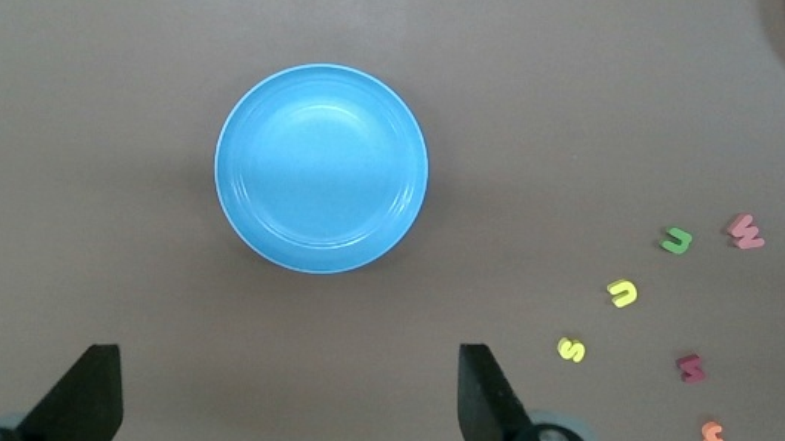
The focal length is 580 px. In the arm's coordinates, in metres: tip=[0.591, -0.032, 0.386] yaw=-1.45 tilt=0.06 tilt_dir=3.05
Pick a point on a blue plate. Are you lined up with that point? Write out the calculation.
Blue plate: at (320, 159)
Where the gripper would land: (322, 144)
Error right in the image ≈ -0.002 m
Error up in the image ≈ -0.015 m
Image right, in the arm's axes = (cos(yaw), sin(yaw)) = (cos(-1.45), sin(-1.45)) = (0.121, -0.993)
Image up, in the arm's axes = (-sin(yaw), cos(yaw)) = (0.993, 0.121)
Move = error right · image right + error up · image up = -0.002 · (0.121, -0.993) + (-0.015) · (0.993, 0.121) = (-0.015, 0.000) m
Target = tip + move = (0.591, -0.032) + (-0.015, 0.000) = (0.576, -0.032) m
Distance to move = √((-0.015)² + 0.000²) = 0.015 m
Lined up (within 0.02 m)? 0.015 < 0.02, so yes
